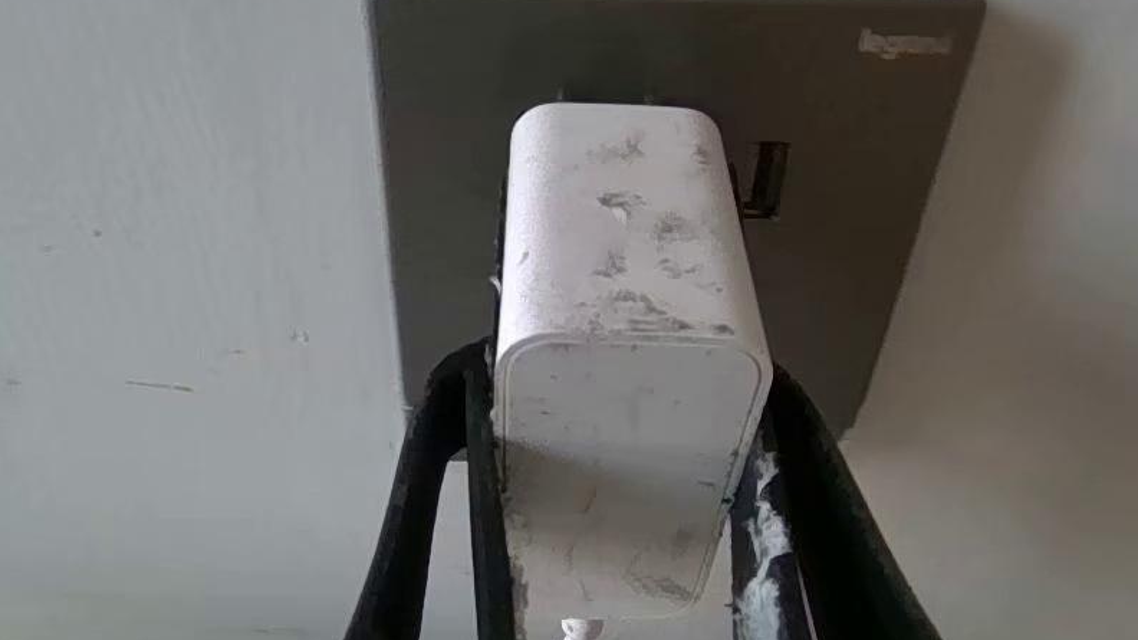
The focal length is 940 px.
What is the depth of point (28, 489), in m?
0.22
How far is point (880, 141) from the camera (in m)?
0.15
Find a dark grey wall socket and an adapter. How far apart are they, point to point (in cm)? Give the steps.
Dark grey wall socket: pixel (871, 204), depth ≈ 16.1 cm
Adapter: pixel (628, 321), depth ≈ 10.3 cm
Gap in the image plane ≈ 5.5 cm
Depth gap = 16.1 - 10.3 = 5.8 cm
Straight-line distance = √(gap in the image plane² + depth gap²) = √(5.5² + 5.8²) = 8.0 cm
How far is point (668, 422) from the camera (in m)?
0.11
